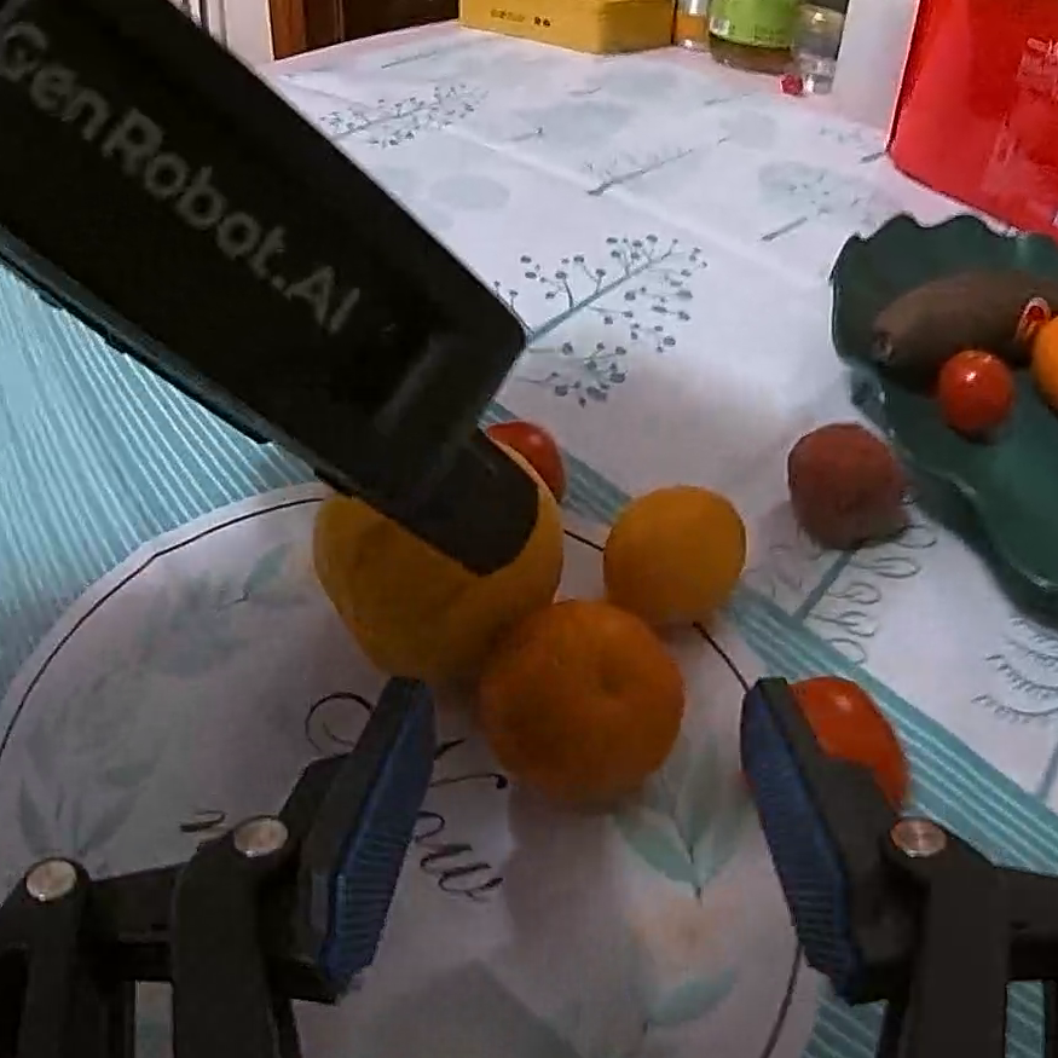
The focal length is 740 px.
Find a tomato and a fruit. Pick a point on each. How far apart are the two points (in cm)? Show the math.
Tomato: pixel (977, 386), depth ≈ 21.4 cm
Fruit: pixel (580, 697), depth ≈ 13.1 cm
Gap across the image ≈ 14.7 cm
Depth gap = 21.4 - 13.1 = 8.3 cm
Straight-line distance = sqrt(gap across the image^2 + depth gap^2) = sqrt(14.7^2 + 8.3^2) = 16.9 cm
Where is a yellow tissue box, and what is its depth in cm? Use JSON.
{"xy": [533, 4], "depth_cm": 53.1}
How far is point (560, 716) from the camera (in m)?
0.130
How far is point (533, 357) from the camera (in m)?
0.247
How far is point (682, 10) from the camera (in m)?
0.546
